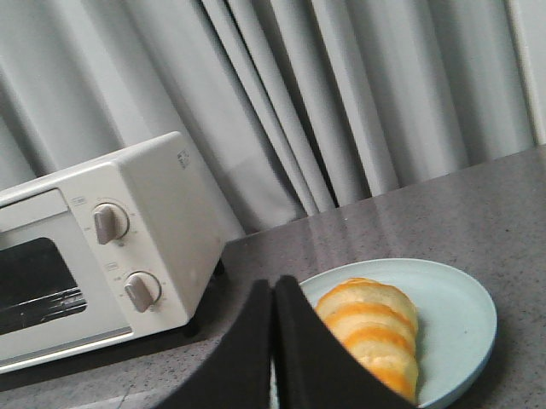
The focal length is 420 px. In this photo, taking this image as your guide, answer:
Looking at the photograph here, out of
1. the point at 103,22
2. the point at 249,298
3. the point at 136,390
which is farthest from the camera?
the point at 103,22

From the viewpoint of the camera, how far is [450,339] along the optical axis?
0.315 meters

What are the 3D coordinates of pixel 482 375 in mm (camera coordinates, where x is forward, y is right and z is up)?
(278, 136, -119)

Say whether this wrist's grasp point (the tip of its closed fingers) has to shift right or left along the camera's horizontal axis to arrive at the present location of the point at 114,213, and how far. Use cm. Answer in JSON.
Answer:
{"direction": "left", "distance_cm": 15.5}

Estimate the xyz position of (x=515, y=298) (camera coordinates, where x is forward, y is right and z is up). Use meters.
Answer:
(0.339, 0.192, -0.083)

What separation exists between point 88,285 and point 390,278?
305mm

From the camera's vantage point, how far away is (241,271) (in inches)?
23.05

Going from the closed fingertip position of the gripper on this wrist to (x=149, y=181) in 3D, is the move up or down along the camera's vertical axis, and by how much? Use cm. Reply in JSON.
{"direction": "up", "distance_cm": 4.6}

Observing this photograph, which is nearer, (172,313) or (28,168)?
(172,313)

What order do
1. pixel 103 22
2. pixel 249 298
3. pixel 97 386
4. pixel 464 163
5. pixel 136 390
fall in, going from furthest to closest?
pixel 464 163 > pixel 103 22 > pixel 97 386 > pixel 136 390 > pixel 249 298

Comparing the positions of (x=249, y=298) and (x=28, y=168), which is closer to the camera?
(x=249, y=298)

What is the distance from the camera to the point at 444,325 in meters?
0.330

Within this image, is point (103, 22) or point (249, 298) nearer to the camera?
point (249, 298)

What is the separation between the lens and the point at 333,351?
0.077m

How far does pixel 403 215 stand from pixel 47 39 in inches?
24.85

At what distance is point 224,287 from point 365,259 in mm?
188

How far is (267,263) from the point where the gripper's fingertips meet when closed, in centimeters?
46.9

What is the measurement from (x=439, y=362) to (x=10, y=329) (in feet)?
1.442

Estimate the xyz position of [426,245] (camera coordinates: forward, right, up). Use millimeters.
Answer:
(473, 170, -57)

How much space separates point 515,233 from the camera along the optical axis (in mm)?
434

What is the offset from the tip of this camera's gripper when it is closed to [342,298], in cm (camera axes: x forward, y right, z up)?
(21.4, 5.2, -5.0)

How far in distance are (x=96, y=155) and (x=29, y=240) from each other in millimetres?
344

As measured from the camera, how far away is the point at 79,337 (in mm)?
450

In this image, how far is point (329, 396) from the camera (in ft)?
0.205

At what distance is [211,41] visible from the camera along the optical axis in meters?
0.670

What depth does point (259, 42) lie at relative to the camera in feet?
2.168

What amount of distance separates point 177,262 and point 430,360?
0.848ft
